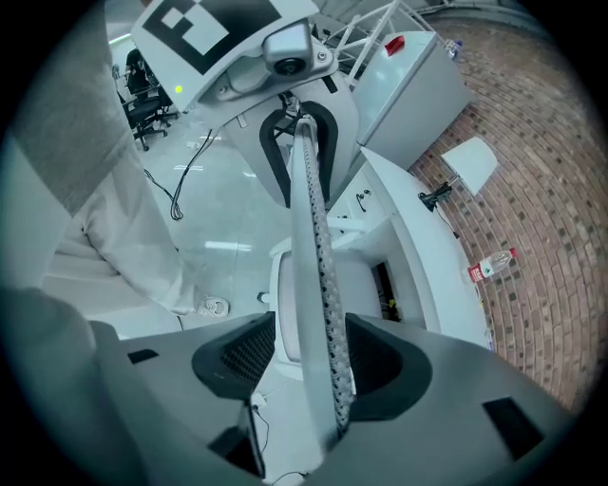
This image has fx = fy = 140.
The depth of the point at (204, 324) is 63.9 cm.
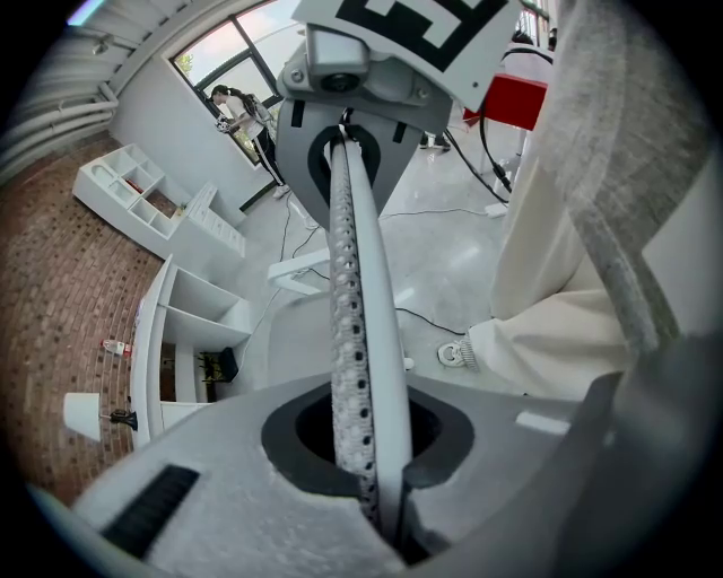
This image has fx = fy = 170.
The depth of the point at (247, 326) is 121.9 cm.
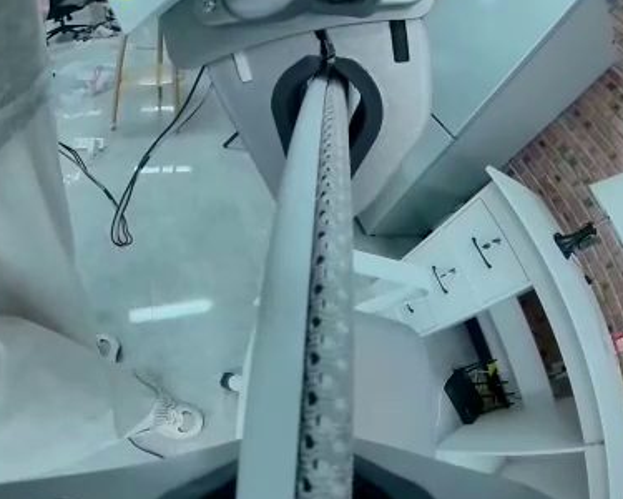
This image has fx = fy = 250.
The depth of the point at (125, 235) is 88.9 cm.
